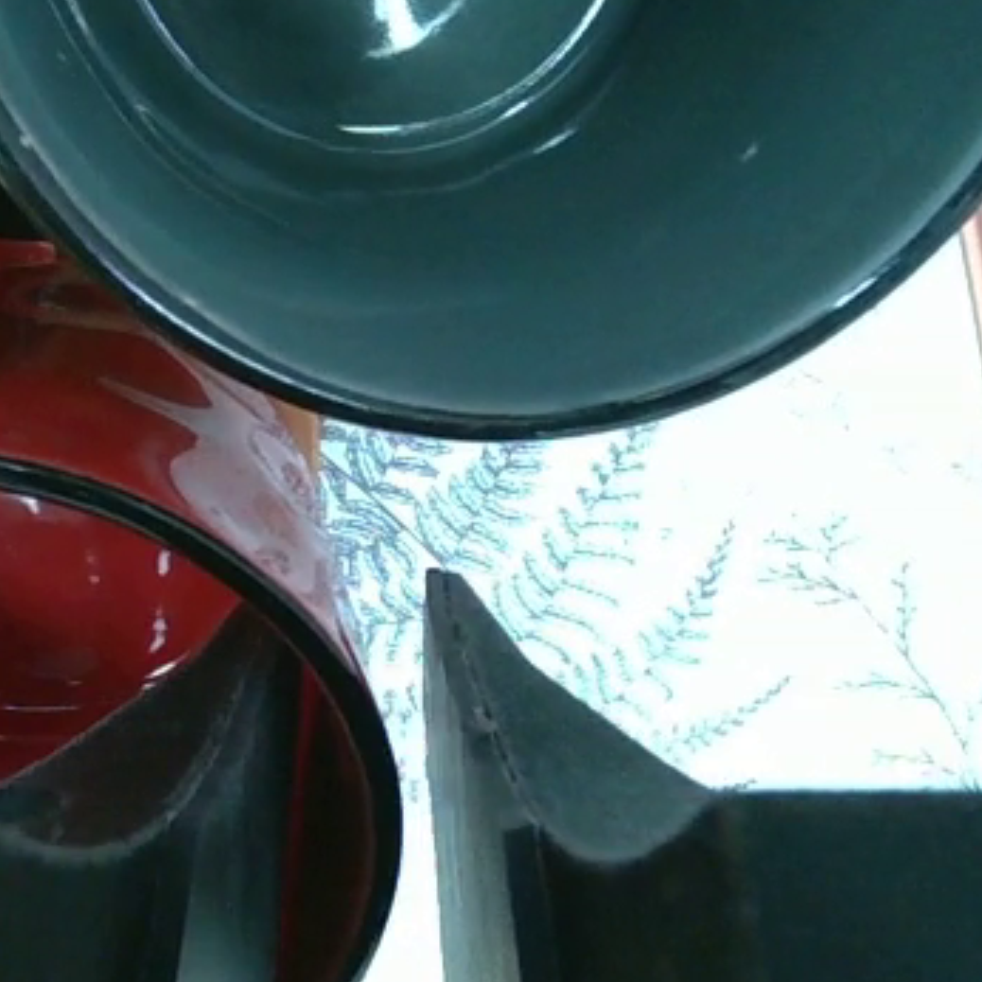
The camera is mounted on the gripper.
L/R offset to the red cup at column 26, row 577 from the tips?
left 2.0 in
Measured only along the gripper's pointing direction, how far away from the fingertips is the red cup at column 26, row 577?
0.4 in
